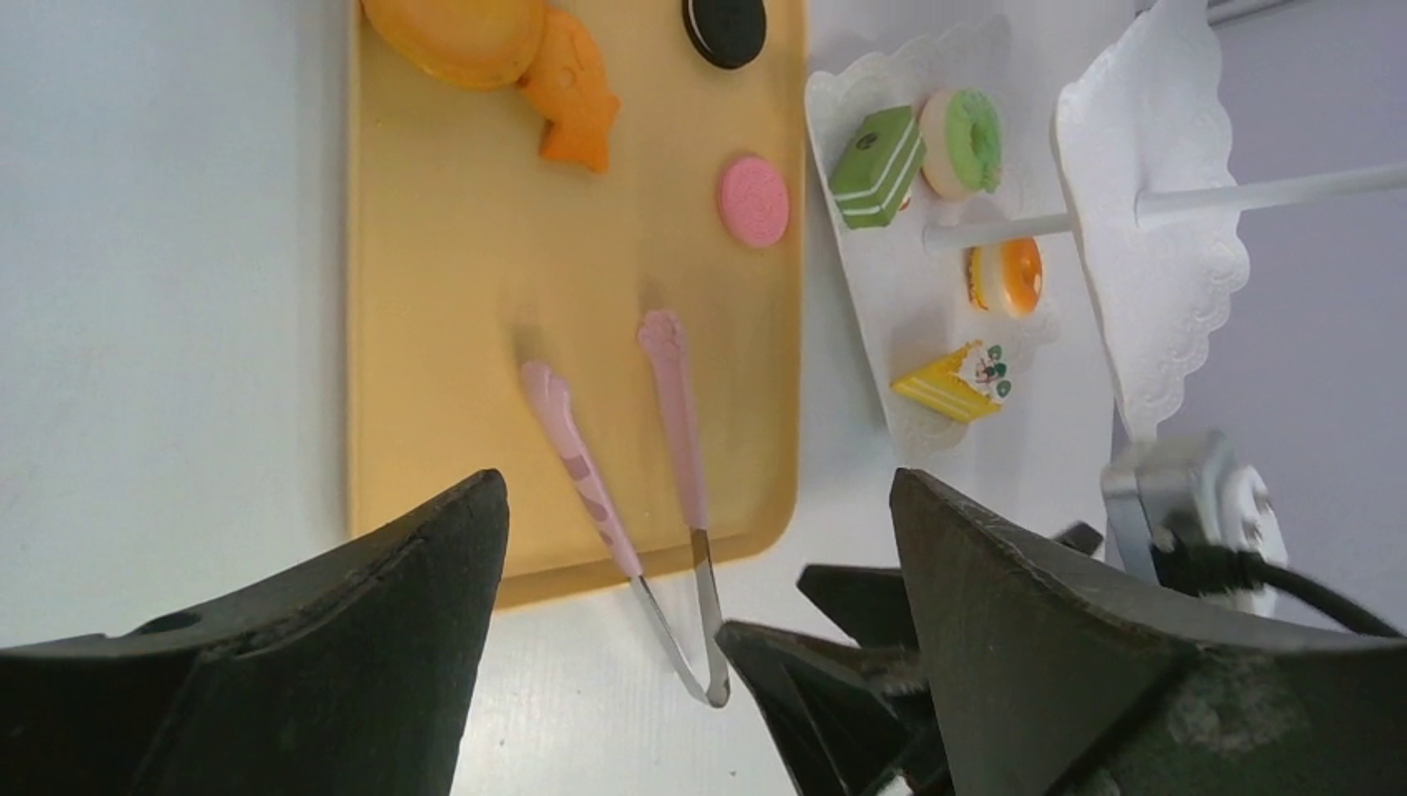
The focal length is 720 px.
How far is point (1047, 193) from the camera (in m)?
0.58
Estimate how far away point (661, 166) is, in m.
0.33
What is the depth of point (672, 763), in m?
0.35
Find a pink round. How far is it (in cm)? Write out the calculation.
Pixel: (754, 206)
Opposite edges: (739, 159), (768, 244)
Apparent span = sqrt((768 - 739)^2 + (244 - 159)^2) = 90 px
Real span: about 4.4 cm
Distance = focal length * real span / apparent span = 720 * 4.4 / 90 = 35.2 cm
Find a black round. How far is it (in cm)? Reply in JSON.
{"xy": [730, 50], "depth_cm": 33.9}
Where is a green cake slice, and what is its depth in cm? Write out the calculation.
Pixel: (876, 169)
Opposite edges: (848, 224), (909, 106)
Apparent span = sqrt((909 - 848)^2 + (224 - 106)^2) = 133 px
Real span: about 7.6 cm
Distance = focal length * real span / apparent span = 720 * 7.6 / 133 = 41.1 cm
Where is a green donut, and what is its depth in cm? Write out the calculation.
Pixel: (969, 123)
Opposite edges: (973, 90), (973, 189)
Apparent span = 189 - 90 = 99 px
Real span: about 6.2 cm
Distance = focal length * real span / apparent span = 720 * 6.2 / 99 = 45.1 cm
